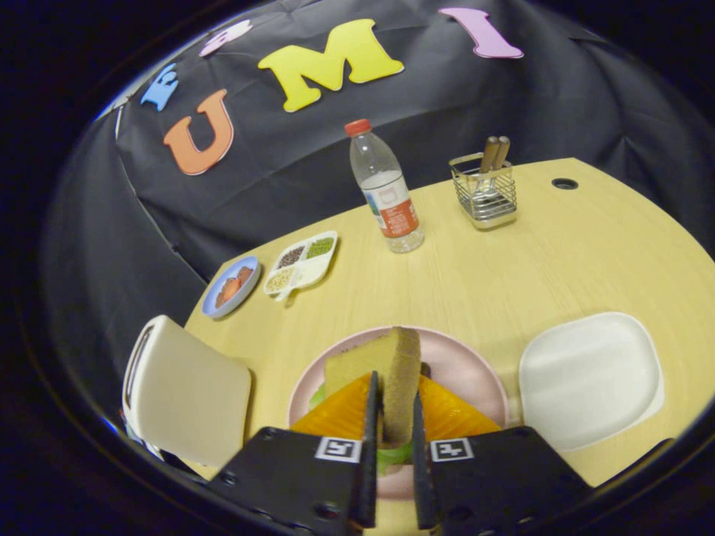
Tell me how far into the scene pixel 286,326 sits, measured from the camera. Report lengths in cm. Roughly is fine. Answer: about 35 centimetres
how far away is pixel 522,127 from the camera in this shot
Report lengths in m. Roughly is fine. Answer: about 0.45 metres
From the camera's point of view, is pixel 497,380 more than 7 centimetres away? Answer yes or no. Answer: yes
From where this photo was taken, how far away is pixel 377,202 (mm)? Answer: about 319 millimetres
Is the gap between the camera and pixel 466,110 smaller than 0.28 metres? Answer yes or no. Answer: no
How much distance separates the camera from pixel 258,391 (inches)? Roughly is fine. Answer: about 11 inches
